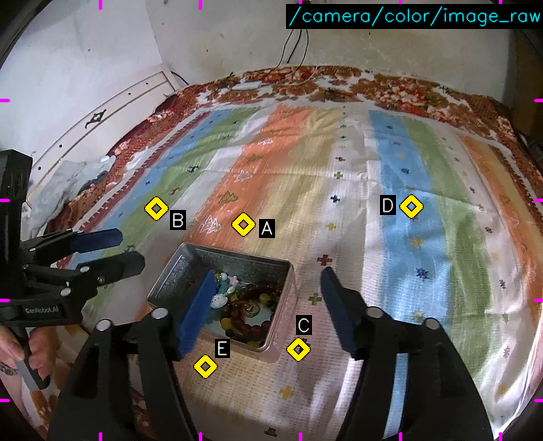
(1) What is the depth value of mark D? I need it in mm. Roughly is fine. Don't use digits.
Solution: Three hundred one millimetres.
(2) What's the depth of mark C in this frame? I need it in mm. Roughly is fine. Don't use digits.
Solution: One hundred ninety-four millimetres.
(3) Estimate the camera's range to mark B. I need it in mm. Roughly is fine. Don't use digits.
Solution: Three hundred ninety-seven millimetres.
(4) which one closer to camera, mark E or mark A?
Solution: Mark E.
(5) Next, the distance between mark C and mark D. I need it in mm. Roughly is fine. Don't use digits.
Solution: Two hundred ninety millimetres.
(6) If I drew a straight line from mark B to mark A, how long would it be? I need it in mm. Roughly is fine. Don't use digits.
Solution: Two hundred eleven millimetres.
